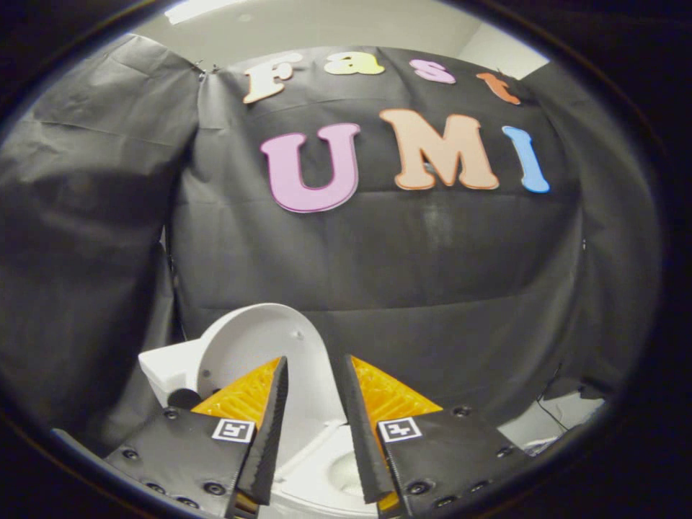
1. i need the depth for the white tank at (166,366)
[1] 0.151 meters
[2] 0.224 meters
2
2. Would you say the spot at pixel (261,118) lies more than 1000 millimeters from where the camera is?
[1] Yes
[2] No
2
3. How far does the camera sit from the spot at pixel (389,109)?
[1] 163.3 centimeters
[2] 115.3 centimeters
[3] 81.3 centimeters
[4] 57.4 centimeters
4
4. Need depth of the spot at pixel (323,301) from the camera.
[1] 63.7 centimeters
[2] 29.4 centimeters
1
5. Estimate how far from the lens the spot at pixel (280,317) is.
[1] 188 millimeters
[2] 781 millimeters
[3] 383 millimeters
3
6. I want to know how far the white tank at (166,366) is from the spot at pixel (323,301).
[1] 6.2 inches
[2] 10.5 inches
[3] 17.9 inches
3
